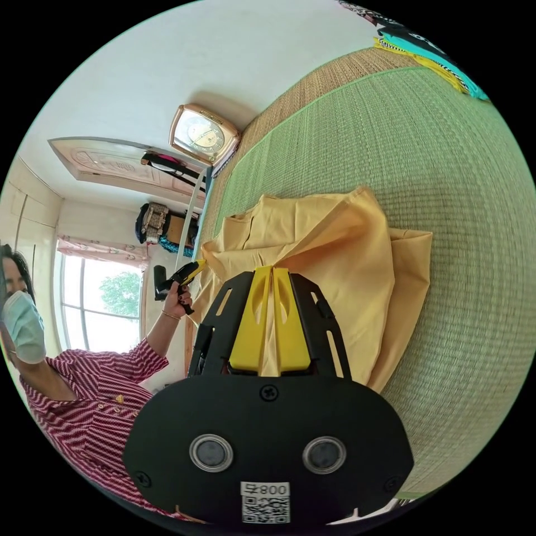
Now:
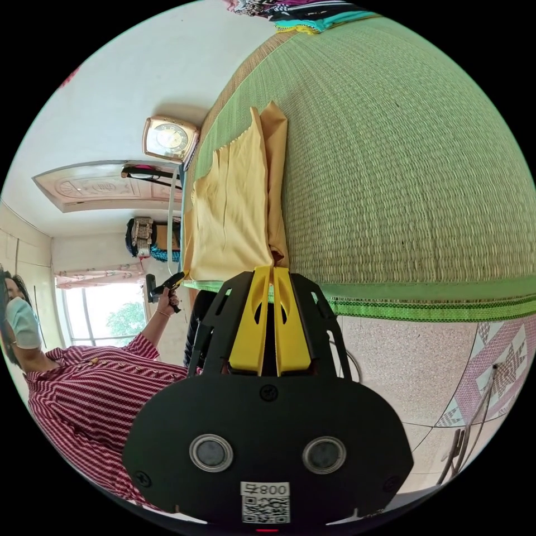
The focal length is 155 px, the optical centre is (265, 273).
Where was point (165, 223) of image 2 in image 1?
[182, 216]
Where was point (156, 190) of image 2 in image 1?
[177, 182]
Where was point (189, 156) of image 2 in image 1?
[221, 163]
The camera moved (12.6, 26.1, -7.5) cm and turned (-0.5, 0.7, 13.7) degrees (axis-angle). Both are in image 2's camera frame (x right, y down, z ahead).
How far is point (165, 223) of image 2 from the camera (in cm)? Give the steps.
Match in image 1: (182, 216)
Lens distortion: too large to triangulate
Depth ≈ 245.4 cm
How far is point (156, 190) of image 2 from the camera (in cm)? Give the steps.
Match in image 1: (177, 182)
Lens distortion: too large to triangulate
Depth ≈ 159.1 cm
